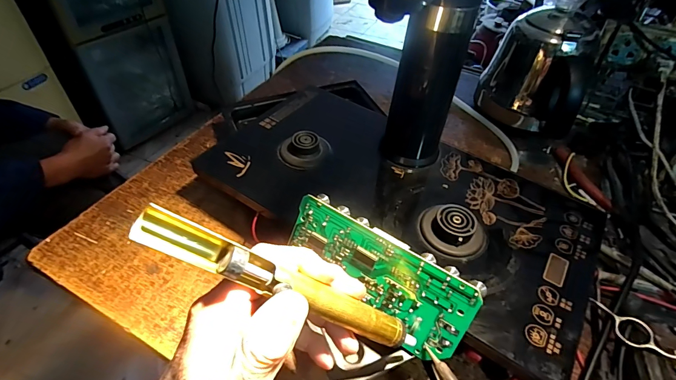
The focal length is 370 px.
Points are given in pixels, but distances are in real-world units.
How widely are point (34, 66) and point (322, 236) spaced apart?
4.358 ft

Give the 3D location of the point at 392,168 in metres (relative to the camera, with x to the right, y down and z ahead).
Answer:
(0.057, -0.022, 0.386)

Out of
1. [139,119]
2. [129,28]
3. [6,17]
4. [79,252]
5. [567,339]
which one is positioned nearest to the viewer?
[567,339]

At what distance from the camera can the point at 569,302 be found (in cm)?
29.2

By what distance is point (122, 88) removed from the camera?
152.9 cm

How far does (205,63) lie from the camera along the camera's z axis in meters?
1.618

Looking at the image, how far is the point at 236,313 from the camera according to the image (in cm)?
19.3

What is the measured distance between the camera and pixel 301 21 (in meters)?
2.264

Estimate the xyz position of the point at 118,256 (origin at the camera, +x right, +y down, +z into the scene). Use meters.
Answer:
(-0.207, 0.063, 0.348)

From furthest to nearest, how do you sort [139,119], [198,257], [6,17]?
[139,119], [6,17], [198,257]

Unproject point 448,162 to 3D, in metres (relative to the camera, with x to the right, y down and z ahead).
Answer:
(0.120, -0.030, 0.400)

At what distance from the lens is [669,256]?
1.231 feet

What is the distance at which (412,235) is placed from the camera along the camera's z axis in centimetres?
32.5

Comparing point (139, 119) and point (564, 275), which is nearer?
point (564, 275)

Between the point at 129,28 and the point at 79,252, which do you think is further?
the point at 129,28

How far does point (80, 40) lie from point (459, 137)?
1.324 meters

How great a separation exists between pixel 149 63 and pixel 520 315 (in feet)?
5.641

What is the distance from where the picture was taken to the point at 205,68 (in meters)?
1.629

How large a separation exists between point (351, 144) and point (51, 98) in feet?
4.219

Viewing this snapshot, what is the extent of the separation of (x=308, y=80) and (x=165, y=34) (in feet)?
4.016

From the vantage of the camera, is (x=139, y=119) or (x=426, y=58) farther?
(x=139, y=119)

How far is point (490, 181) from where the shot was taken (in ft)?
1.257

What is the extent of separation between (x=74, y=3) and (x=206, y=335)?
141.3 centimetres
